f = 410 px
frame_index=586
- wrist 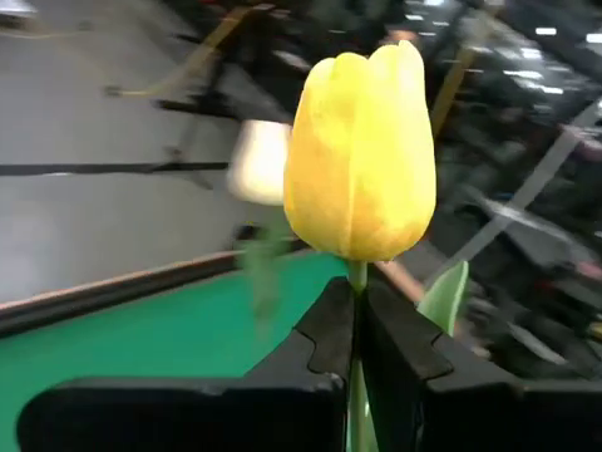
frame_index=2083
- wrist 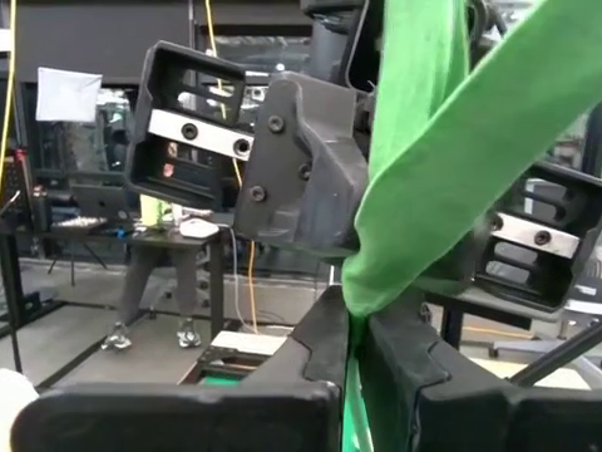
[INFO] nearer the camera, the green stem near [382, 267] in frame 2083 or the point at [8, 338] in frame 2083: the green stem near [382, 267] in frame 2083
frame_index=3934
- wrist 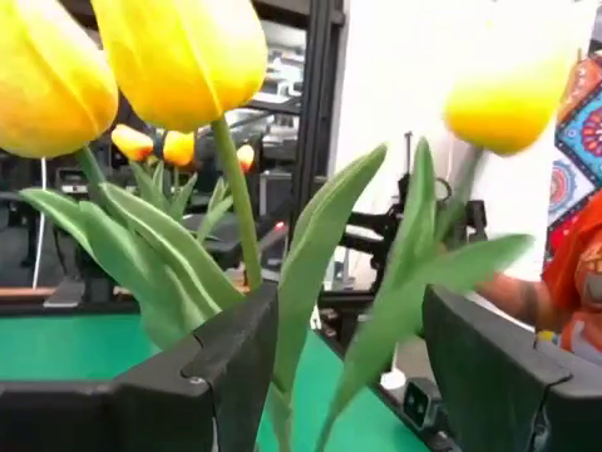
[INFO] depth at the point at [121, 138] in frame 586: 235.0 cm
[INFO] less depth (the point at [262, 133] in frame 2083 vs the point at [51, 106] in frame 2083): the point at [262, 133] in frame 2083
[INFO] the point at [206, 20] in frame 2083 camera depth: 314.7 cm
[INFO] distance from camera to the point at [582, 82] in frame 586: 289.2 cm
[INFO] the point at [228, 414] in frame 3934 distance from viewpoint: 6.2 cm
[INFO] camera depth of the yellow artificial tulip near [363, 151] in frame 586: 8.4 cm
